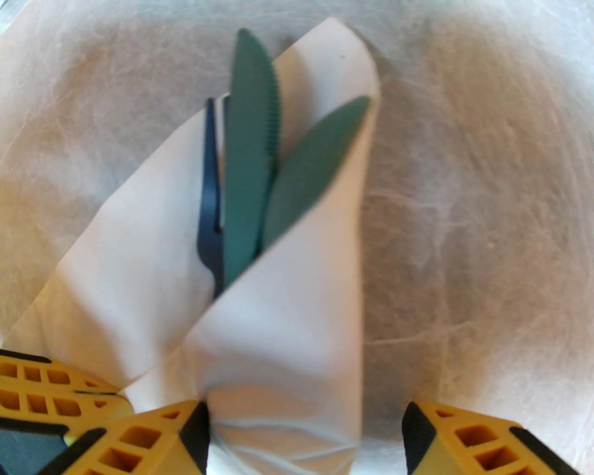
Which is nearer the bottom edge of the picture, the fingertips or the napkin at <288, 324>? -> the fingertips
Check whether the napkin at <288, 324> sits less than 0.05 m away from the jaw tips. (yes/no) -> yes
